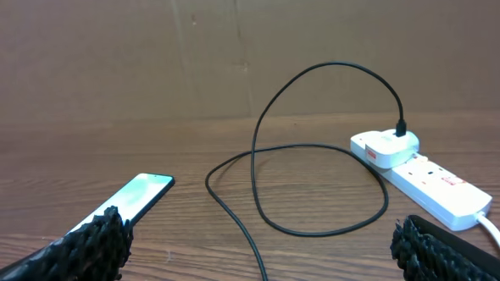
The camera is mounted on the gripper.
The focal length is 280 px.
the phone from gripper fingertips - 37.5 cm
